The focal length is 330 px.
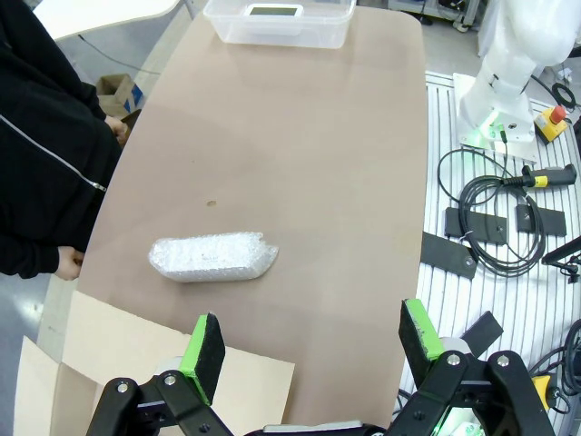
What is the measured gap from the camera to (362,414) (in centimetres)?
42.0

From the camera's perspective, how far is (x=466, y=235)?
60.8 centimetres

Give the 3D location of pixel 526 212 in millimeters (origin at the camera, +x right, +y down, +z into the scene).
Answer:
(537, -21, 612)

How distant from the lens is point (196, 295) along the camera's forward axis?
0.51 metres

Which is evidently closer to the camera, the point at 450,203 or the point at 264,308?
the point at 264,308

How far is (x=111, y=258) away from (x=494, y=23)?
223.4 cm

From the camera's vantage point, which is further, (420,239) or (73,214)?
(73,214)

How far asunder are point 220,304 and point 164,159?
30.4 cm

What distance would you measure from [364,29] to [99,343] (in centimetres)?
81.4

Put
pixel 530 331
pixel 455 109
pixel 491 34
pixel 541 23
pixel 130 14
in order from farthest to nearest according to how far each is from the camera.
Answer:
pixel 491 34 → pixel 130 14 → pixel 455 109 → pixel 530 331 → pixel 541 23

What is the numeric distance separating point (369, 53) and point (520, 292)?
61.4cm

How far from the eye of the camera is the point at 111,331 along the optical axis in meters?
0.39

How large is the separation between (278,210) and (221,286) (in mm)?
155

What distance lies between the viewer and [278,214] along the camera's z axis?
0.54 metres

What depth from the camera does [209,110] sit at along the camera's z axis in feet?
2.07

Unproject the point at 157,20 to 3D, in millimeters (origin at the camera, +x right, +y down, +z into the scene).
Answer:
(-1041, -1580, 2099)

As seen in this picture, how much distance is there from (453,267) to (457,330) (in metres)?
0.13

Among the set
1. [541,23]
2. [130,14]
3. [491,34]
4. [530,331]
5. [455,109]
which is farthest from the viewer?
[491,34]

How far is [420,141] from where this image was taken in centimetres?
55.5

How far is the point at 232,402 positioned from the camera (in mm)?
344

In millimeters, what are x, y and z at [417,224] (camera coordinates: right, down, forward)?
(206, 5, 506)

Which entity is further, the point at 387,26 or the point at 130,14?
the point at 130,14

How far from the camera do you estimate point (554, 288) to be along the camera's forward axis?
1.840ft
